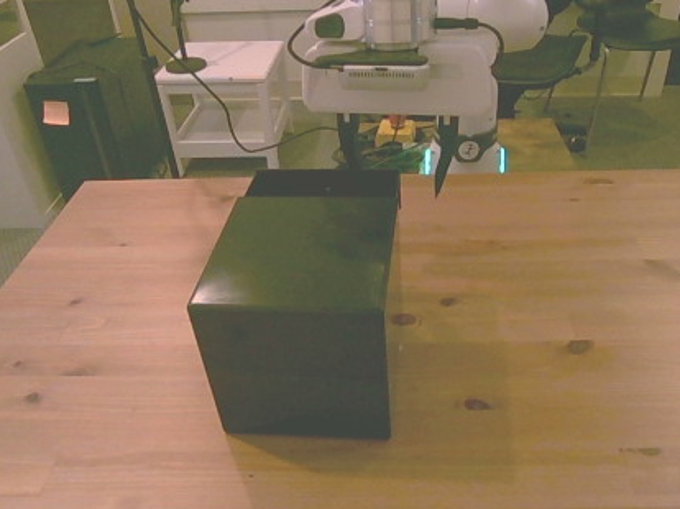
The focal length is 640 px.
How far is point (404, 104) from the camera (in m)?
0.657
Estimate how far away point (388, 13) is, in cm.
59.4
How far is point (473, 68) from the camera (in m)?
0.624
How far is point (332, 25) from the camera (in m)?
0.622
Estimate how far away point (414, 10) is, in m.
0.597
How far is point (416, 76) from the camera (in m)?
0.642
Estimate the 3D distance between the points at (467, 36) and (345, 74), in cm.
12.8
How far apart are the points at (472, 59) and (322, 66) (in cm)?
15.3
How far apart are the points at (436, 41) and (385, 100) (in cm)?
7.9
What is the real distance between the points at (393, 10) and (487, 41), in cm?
9.9
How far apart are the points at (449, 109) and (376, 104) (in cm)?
7.5
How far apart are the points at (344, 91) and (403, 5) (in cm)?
11.4
